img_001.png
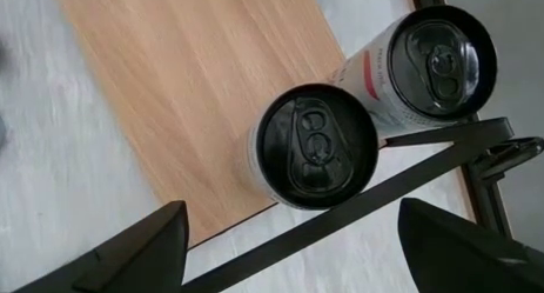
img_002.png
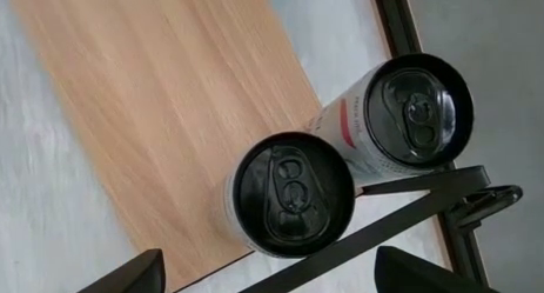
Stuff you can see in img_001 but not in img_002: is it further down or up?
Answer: down
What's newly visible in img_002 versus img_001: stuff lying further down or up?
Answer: up
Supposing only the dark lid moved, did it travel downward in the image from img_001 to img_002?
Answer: yes
